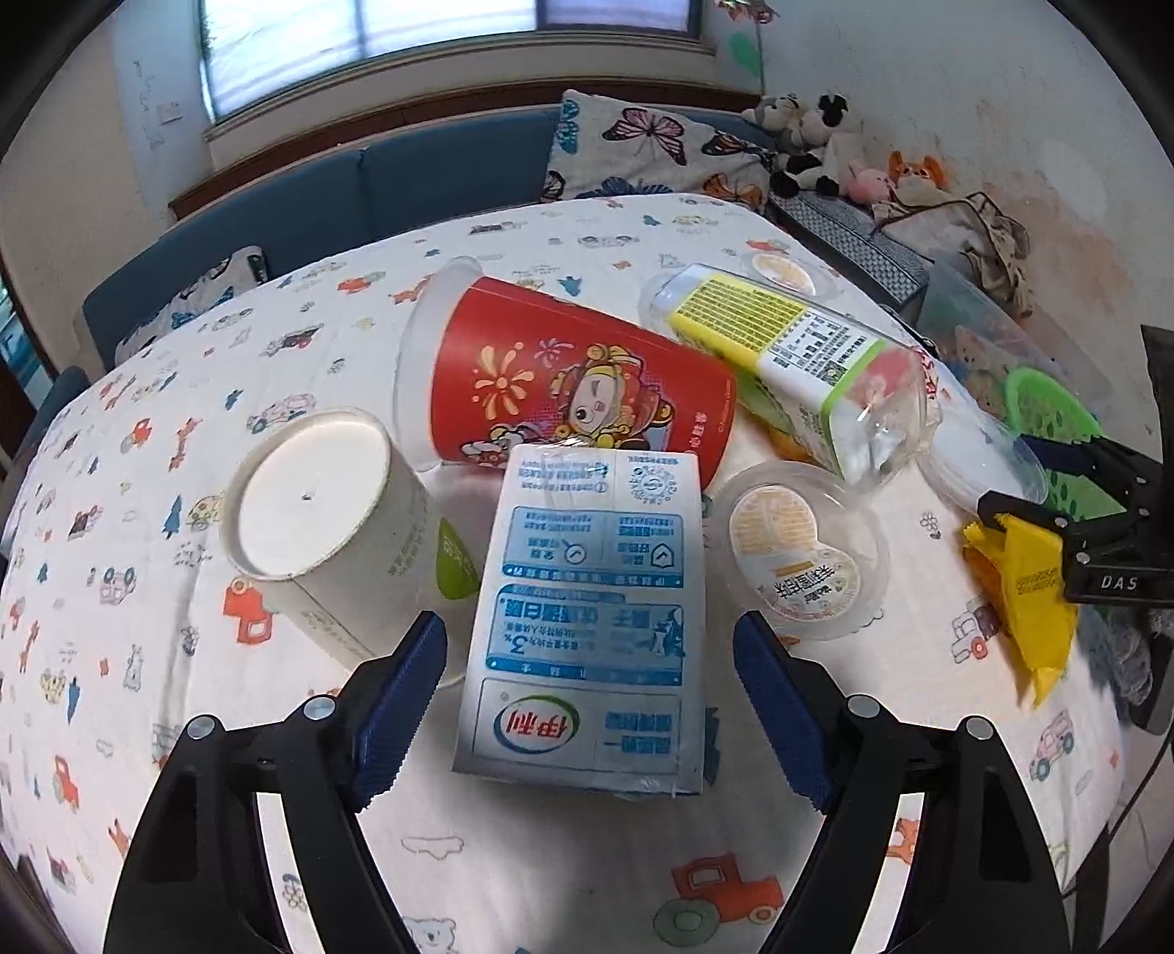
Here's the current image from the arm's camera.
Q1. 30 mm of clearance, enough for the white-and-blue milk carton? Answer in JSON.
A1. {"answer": false}

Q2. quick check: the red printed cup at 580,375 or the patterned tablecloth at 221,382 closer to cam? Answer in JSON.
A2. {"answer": "red printed cup"}

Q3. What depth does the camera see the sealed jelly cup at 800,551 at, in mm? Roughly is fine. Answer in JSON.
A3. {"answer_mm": 152}

